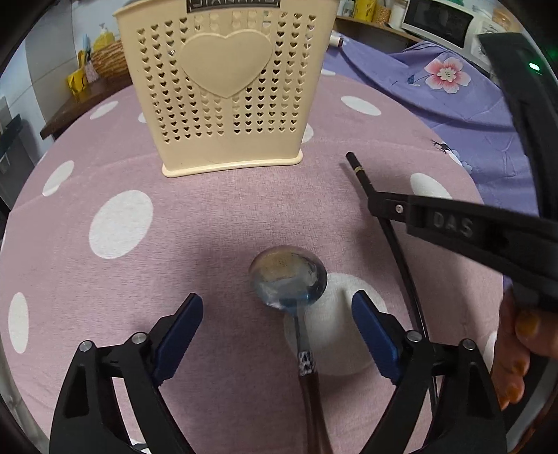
I want to know how far the spoon at <288, 279> is from the cream basket at <227, 87>.
A: 13 centimetres B: 7 centimetres
A
Which of pixel <336, 239> and the spoon at <288, 279> is the camera farther from?
A: the spoon at <288, 279> B: pixel <336, 239>
B
I need to know if pixel <188, 226> is closer than 20 centimetres to the camera.
A: Yes B: No
A
I want to know how far pixel <405, 156> is from the camera.
A: 23 centimetres B: 46 centimetres
A
